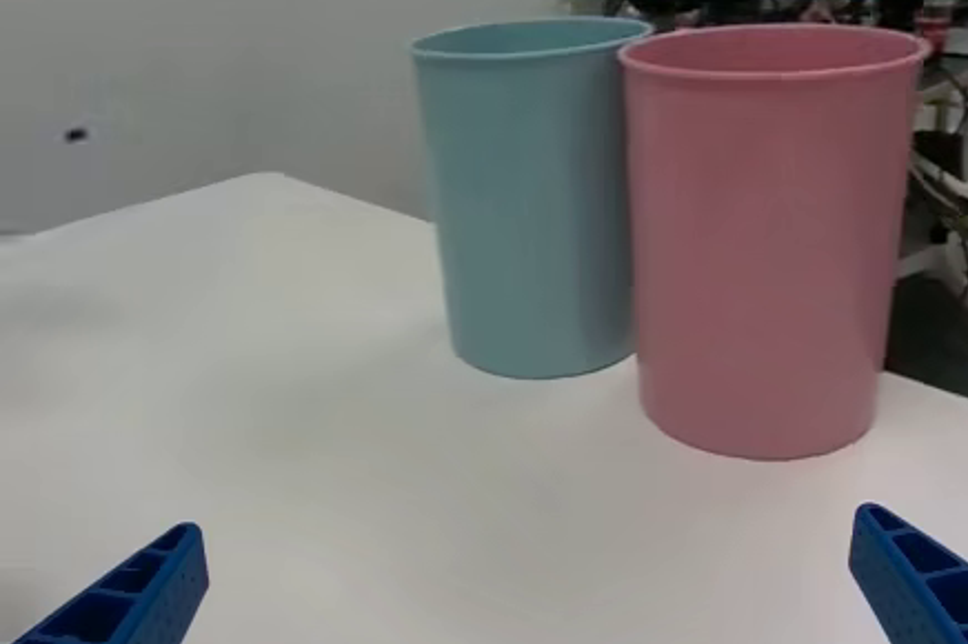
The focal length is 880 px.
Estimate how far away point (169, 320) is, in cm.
73.4
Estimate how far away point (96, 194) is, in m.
1.516
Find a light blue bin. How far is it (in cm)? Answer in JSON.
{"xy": [527, 149], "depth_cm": 53.5}
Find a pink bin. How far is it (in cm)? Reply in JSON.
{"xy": [767, 205], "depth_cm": 43.4}
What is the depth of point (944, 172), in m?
2.205
